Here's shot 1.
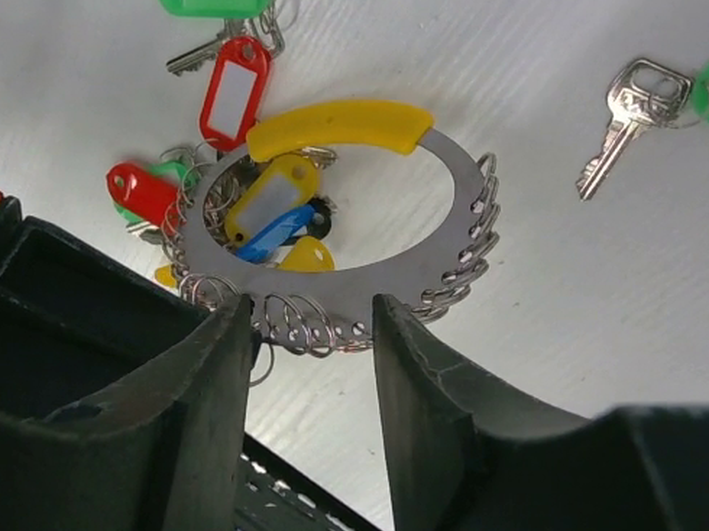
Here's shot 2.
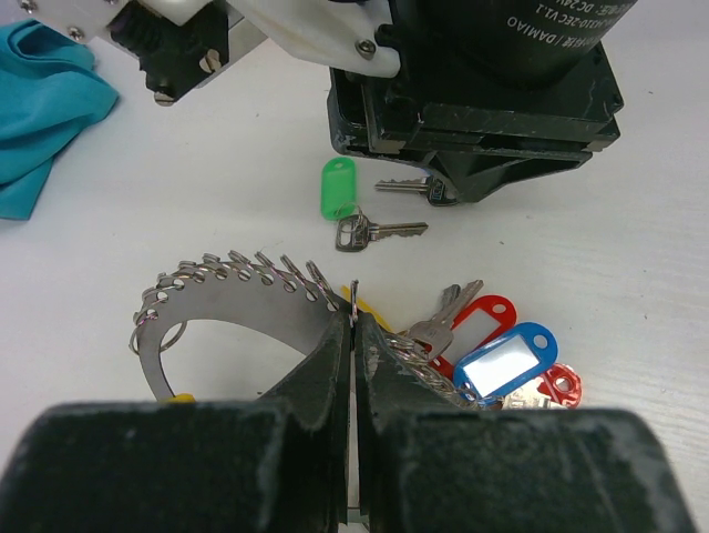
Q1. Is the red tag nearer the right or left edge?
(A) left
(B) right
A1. B

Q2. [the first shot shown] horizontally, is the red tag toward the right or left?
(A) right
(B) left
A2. B

